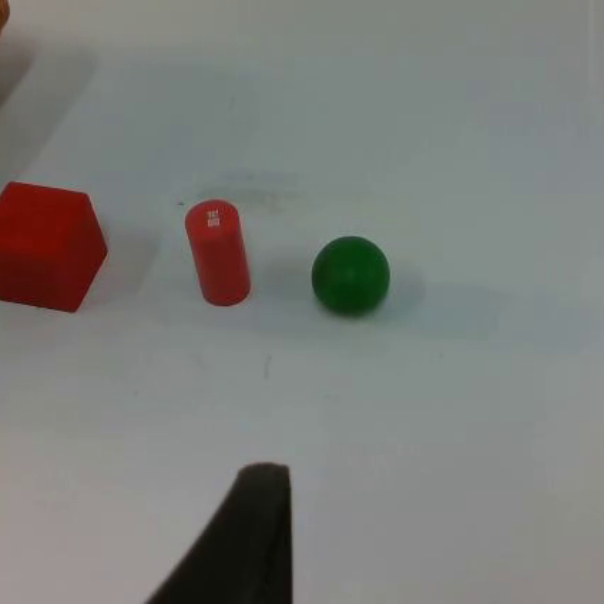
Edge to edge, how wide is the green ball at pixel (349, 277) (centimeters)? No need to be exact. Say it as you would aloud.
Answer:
Four centimetres
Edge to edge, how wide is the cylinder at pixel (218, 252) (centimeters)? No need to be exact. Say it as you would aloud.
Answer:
Three centimetres
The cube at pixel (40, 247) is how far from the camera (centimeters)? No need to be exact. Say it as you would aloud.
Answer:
Forty-six centimetres
